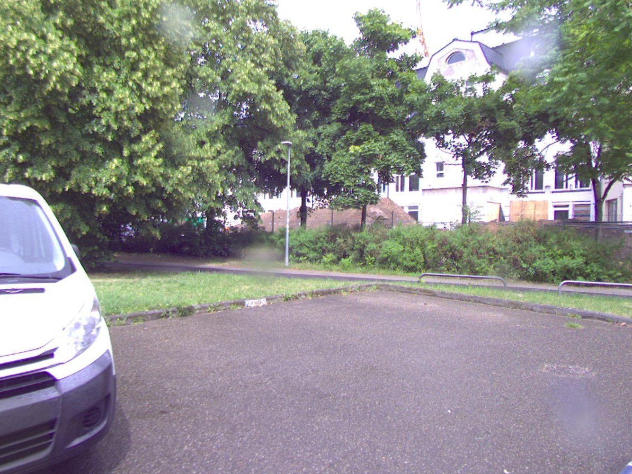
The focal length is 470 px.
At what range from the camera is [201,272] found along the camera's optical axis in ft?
49.6

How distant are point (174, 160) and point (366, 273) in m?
7.35

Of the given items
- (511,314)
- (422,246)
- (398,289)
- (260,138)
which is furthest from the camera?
(260,138)

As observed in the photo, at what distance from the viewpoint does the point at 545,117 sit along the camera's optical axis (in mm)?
16476

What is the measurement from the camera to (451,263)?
52.8ft

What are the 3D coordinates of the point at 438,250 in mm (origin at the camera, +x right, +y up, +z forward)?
(4138, -440, 16707)

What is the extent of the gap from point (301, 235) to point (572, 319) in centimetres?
1217

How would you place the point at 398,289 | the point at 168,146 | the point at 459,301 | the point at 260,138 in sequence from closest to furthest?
the point at 459,301
the point at 398,289
the point at 168,146
the point at 260,138

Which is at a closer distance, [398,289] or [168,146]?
[398,289]

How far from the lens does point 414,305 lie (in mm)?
9367

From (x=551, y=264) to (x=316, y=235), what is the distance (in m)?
8.06

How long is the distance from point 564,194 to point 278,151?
34908mm

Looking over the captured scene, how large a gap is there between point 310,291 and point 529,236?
8.46 meters

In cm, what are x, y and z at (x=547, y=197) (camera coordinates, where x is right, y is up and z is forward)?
(2162, 363, 4681)

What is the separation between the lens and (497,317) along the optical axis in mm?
8294

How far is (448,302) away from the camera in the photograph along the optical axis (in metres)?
9.81

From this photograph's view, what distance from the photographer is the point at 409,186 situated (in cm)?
5748

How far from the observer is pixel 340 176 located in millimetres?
17704

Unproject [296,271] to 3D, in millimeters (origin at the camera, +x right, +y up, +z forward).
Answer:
(-693, -1143, 16110)

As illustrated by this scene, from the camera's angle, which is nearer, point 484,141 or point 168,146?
point 168,146

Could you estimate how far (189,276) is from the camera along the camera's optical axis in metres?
13.0

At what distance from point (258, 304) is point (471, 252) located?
8.87m

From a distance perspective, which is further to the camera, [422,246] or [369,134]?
[369,134]
